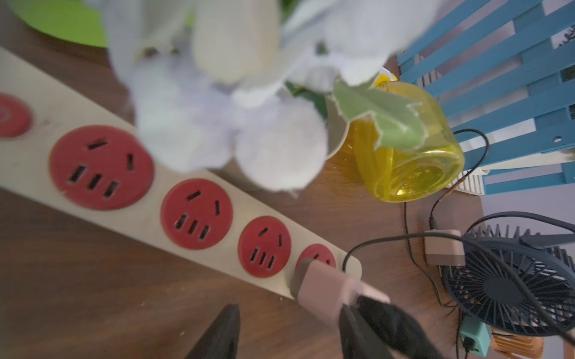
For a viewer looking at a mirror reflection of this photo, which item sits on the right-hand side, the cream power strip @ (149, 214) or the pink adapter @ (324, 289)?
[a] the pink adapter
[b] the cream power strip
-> b
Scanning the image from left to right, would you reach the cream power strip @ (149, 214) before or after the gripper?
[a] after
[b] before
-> b
